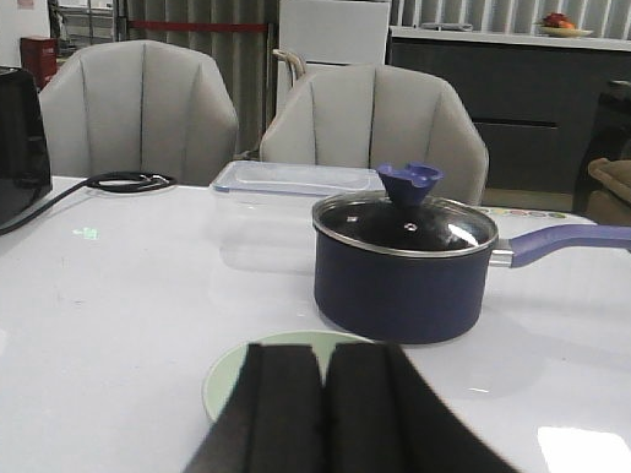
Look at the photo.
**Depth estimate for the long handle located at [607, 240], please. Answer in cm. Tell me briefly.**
Estimated at 54.2 cm.

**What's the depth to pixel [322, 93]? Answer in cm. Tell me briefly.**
Roughly 134.1 cm from the viewpoint.

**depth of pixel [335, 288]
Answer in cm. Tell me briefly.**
54.0 cm, roughly.

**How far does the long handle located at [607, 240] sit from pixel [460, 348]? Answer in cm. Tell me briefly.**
approx 16.3 cm

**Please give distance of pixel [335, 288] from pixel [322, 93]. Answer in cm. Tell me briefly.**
Approximately 88.0 cm.

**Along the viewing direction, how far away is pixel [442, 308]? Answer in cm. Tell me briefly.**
Looks like 52.0 cm.

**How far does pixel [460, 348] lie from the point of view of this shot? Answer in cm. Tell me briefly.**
Roughly 53.3 cm from the viewpoint.

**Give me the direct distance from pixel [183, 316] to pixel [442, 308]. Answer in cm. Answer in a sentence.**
That's roughly 23.4 cm.

